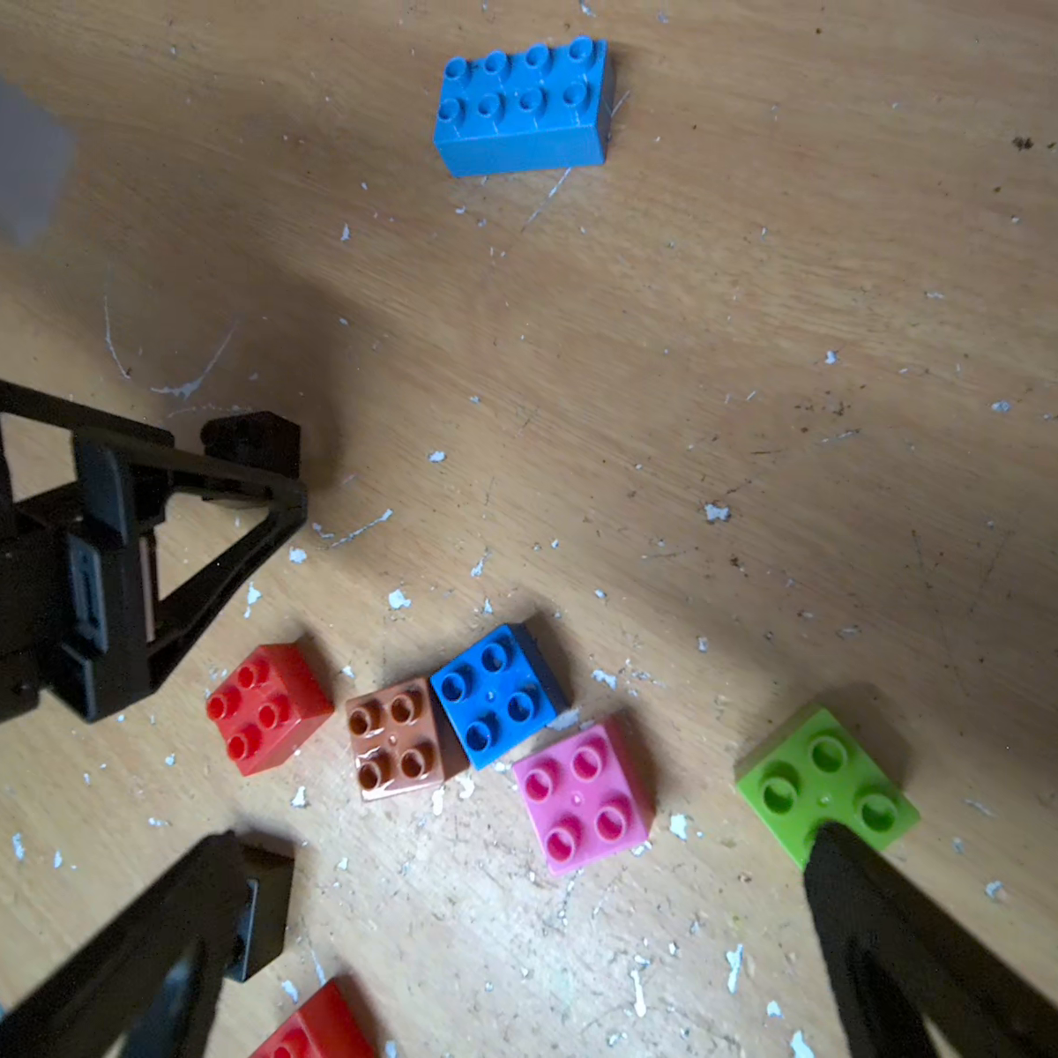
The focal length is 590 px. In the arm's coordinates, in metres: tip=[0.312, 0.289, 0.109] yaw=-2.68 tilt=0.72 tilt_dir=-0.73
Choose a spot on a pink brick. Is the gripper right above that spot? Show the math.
Pink brick: at (582, 793)
Going straight down, the gripper lands at: (597, 770)
Offset right in the picture ≈ -0.005 m
Offset up in the picture ≈ -0.006 m
Picture right, in the arm's axes = (cos(yaw), sin(yaw)) = (cos(-2.68), sin(-2.68)) = (-0.895, -0.445)
Picture up, in the arm's axes = (-sin(yaw), cos(yaw)) = (0.445, -0.895)
Move = offset right · picture right + offset up · picture up = -0.005 · (-0.895, -0.445) + (-0.006) · (0.445, -0.895) = (0.002, 0.008) m
Goal = tip + move = (0.312, 0.289) + (0.002, 0.008) = (0.314, 0.297) m
Length of the move = √(0.002² + 0.008²) = 0.008 m
Lined up (within 0.02 m)? 0.008 < 0.02, so yes
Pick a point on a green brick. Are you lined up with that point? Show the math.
Green brick: at (819, 784)
Going straight down, the gripper lands at: (597, 770)
Offset right in the picture ≈ 0.057 m
Offset up in the picture ≈ 0.001 m
Picture right, in the arm's axes = (cos(yaw), sin(yaw)) = (cos(-2.68), sin(-2.68)) = (-0.895, -0.445)
Picture up, in the arm's axes = (-sin(yaw), cos(yaw)) = (0.445, -0.895)
Move = offset right · picture right + offset up · picture up = 0.057 · (-0.895, -0.445) + 0.001 · (0.445, -0.895) = (-0.051, -0.026) m
Goal = tip + move = (0.312, 0.289) + (-0.051, -0.026) = (0.261, 0.263) m
Length of the move = √((-0.051)² + (-0.026)²) = 0.057 m
Lined up (within 0.02 m)? 0.057 ≥ 0.02, so no
